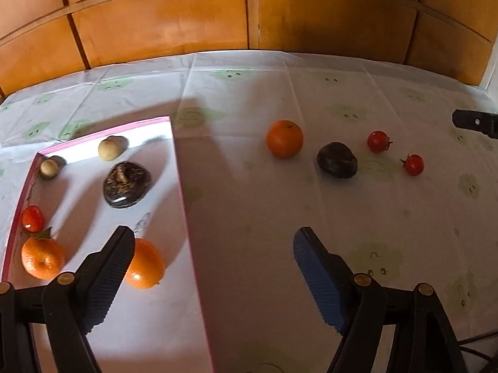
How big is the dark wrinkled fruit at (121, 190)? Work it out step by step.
Actual size ≈ 4.8 cm
Edge pixels: (110, 206), (140, 164)
Size in the image = √((140 − 110)² + (206 − 164)²) = 52 px
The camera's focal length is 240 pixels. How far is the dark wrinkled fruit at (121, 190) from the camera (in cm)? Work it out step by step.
Distance = focal length × actual size ÷ size in the image = 240 × 4.8 ÷ 52 = 22.2 cm
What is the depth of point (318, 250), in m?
0.089
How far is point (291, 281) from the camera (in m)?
0.166
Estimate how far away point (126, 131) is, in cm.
26.6
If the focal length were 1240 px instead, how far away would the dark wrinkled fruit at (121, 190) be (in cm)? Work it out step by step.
Distance = focal length × actual size ÷ size in the image = 1240 × 4.8 ÷ 52 = 114.5 cm
